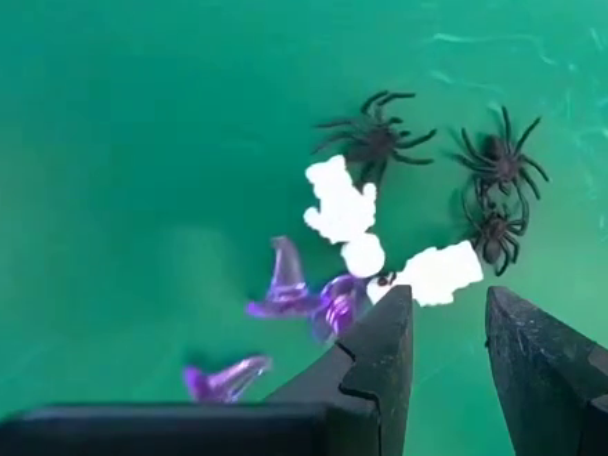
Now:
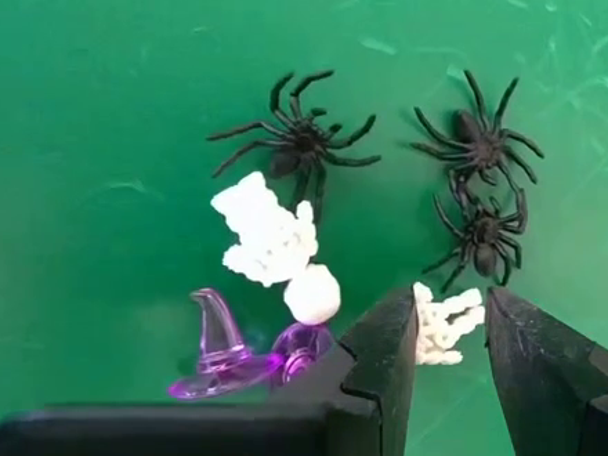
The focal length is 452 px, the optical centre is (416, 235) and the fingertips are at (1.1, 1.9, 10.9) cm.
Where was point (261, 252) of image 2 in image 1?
[335, 217]
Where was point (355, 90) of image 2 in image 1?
[420, 108]
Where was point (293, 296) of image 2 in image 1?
[348, 254]
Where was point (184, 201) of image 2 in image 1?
[287, 166]
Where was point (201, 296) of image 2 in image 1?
[278, 242]
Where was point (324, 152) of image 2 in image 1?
[392, 150]
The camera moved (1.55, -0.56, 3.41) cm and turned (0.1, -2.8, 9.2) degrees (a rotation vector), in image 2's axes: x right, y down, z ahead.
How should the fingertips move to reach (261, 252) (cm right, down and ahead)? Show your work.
Match in image 1: (335, 217)
Lens distortion: small
With the camera's turn undone = (335, 217) rotated by (-0.1, 2.8, -9.2) degrees = (356, 229)
Disparity in x = 356 - 261 = 95 px
Pixels from centre = 356 - 416 = -60 px
Depth = (focal length * move right - pixels from centre * move ahead) / disparity = (452 * 1.55 - (-60) * 3.41) / 95 = (700.6 - (-204.6)) / 95 = 905.2 / 95 = 9.5 cm
Right of the camera = (x - centre x) * depth / focal length = (261 - 416) * 9.5 / 452 = -3.3 cm
Down from the camera = (y - centre y) * depth / focal length = (252 - 235) * 9.5 / 452 = 0.4 cm
From the fingertips = (right, down, depth) - fingertips = (-3.3, 0.4, 9.5) - (1.1, 1.9, 10.9) = (-4.4, -1.5, -1.4) cm
If I closed now, would that point be between the fingertips? no
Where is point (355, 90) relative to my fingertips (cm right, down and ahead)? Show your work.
Match in image 1: (420, 108)
Lens distortion: small
With the camera's turn undone = (420, 108) rotated by (-0.1, 2.8, -9.2) degrees = (422, 108)
Disparity in x = 422 - 355 = 67 px
Pixels from centre = 422 - 416 = 6 px
Depth = (focal length * move right - pixels from centre * move ahead) / disparity = (452 * 1.55 - 6 * 3.41) / 67 = (700.6 - 20.46) / 67 = 680.14 / 67 = 10.2 cm
Right of the camera = (x - centre x) * depth / focal length = (355 - 416) * 10.2 / 452 = -1.4 cm
Down from the camera = (y - centre y) * depth / focal length = (90 - 235) * 10.2 / 452 = -3.3 cm
From the fingertips = (right, down, depth) - fingertips = (-1.4, -3.3, 10.2) - (1.1, 1.9, 10.9) = (-2.5, -5.2, -0.7) cm
If I closed now, would that point be between the fingertips? no
